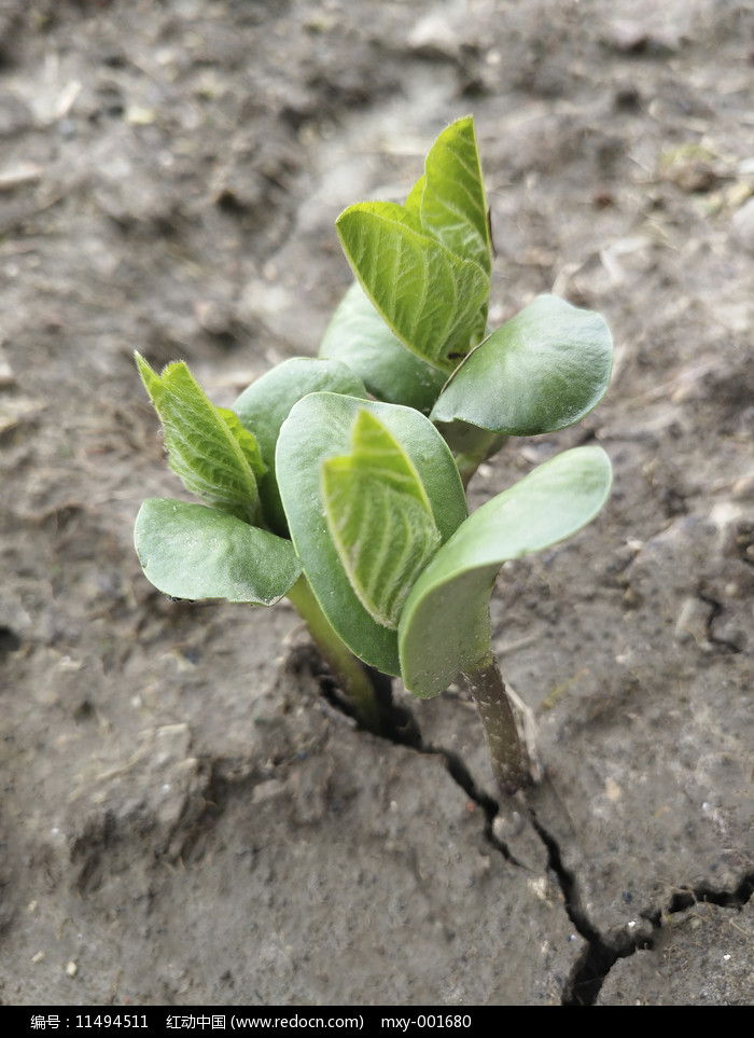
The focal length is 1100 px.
less depth (the surface at x=121, y=802 vs the surface at x=54, y=318) ... the surface at x=121, y=802
depth reading for the plant stem near x=337, y=658 ... 8.9cm
camera depth of the surface at x=357, y=314 ... 8.6cm
the surface at x=421, y=816 distance to camera ... 8.9cm
3D distance between the plant stem near x=337, y=658 and the surface at x=121, y=802 ... 2.1cm
